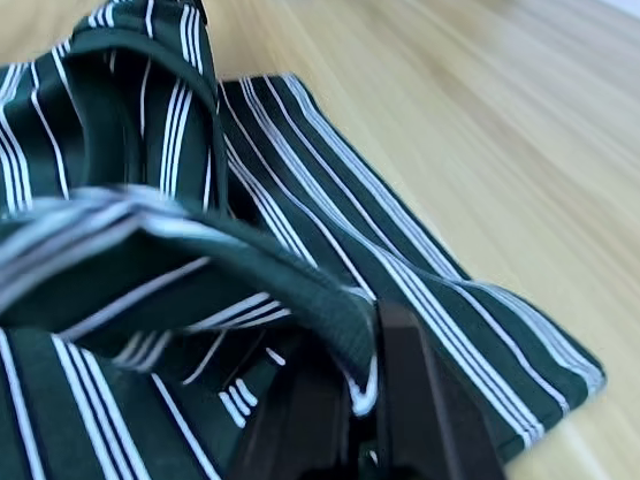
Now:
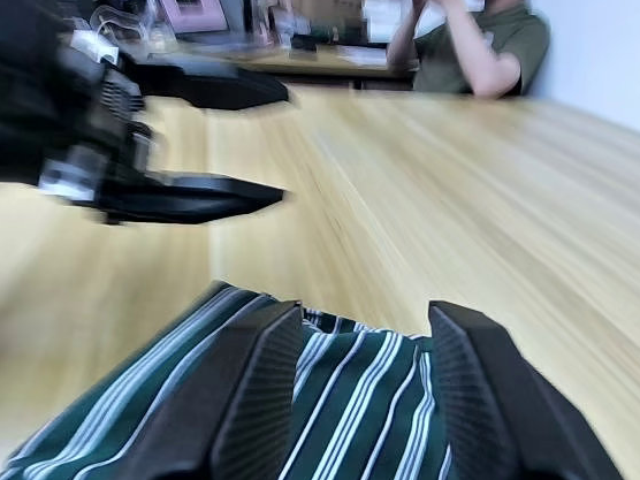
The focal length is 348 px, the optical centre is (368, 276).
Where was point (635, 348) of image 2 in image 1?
[557, 169]
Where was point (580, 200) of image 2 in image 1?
[544, 58]
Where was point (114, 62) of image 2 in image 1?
out of view
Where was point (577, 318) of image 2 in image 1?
[507, 144]
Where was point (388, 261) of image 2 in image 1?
[324, 88]
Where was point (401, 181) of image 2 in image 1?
[355, 24]
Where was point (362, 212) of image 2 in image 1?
[305, 46]
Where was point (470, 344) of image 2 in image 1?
on the gripper
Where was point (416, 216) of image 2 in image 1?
[364, 54]
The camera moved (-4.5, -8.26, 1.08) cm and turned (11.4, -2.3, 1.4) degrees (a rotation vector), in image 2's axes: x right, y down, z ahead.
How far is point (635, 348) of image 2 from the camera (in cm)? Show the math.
Match in image 1: (557, 169)
Lens distortion: small
Corrected for the turn = (557, 169) rotated by (-11.4, 2.3, -1.4) degrees = (565, 235)
Disparity in y = 235 - 348 = -113 px
Pixels from centre = 235 - 276 = -41 px
Depth = (focal length * move down - pixels from centre * move ahead) / disparity = (348 * (-8.26) - (-41) * 1.08) / (-113) = (-2874.48 - (-44.28)) / (-113) = -2830.2 / (-113) = 25.0 cm
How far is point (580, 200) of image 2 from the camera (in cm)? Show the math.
Match in image 1: (544, 58)
Lens distortion: small
Corrected for the turn = (544, 58) rotated by (-11.4, 2.3, -1.4) degrees = (540, 138)
Disparity in y = 138 - 200 = -62 px
Pixels from centre = 138 - 276 = -138 px
Depth = (focal length * move down - pixels from centre * move ahead) / disparity = (348 * (-8.26) - (-138) * 1.08) / (-62) = (-2874.48 - (-149.04)) / (-62) = -2725.44 / (-62) = 44.0 cm
